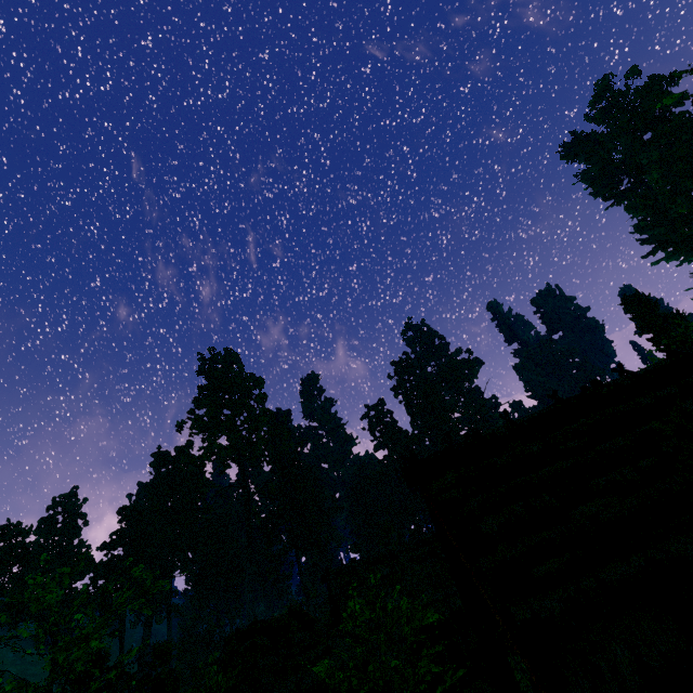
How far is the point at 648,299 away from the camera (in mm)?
39562

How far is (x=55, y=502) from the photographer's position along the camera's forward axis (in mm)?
54344

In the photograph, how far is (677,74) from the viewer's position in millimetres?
13492

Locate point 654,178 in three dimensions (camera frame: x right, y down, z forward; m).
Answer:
(48.82, -26.68, 54.91)

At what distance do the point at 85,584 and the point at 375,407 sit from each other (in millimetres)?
55621

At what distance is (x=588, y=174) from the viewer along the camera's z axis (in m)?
74.9

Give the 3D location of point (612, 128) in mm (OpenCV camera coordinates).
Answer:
(51354, -42150, 66938)

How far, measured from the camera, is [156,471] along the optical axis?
65938 mm

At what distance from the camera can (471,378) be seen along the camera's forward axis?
74.1 m

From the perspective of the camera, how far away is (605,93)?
218 ft

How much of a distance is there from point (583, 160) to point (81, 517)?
391ft

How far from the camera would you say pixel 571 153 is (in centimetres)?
7969

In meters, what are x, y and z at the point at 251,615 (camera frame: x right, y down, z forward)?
(-12.95, 36.77, 47.34)

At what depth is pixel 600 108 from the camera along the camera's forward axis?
67938 mm

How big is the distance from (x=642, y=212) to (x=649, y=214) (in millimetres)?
2396

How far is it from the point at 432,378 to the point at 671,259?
159ft
